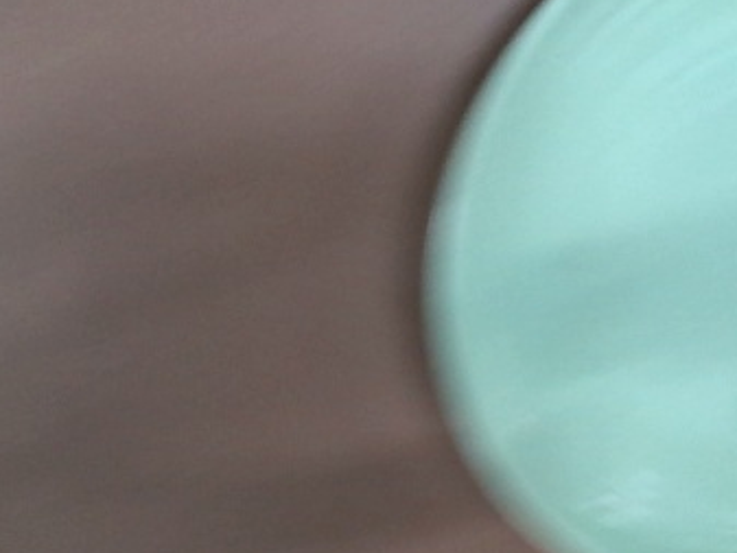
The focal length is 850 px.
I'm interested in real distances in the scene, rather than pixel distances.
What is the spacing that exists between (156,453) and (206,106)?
100 millimetres

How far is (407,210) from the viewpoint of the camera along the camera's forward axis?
0.224m

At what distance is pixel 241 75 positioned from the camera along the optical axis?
0.216 metres

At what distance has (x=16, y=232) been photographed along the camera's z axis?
0.749 ft

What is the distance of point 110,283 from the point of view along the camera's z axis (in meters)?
0.231

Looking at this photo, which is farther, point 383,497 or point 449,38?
point 383,497

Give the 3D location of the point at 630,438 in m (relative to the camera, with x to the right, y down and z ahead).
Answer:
(0.074, 0.045, 0.232)

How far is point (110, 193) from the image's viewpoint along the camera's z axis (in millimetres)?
225

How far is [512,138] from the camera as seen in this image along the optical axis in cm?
20.4

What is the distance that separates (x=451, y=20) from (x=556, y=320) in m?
0.082

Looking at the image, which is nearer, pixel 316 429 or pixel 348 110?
pixel 348 110

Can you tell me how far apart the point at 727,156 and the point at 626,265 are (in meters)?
0.038

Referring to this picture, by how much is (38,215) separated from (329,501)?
0.113m

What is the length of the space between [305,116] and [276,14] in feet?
0.084

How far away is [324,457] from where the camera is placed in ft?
0.800

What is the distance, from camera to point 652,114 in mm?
213

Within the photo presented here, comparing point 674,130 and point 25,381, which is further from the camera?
point 25,381

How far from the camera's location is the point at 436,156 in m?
0.220

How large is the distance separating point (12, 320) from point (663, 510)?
18.8cm

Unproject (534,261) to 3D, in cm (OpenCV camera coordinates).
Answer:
(4.4, -0.4, 22.0)

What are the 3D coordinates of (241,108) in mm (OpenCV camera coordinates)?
(-32, -43, 219)
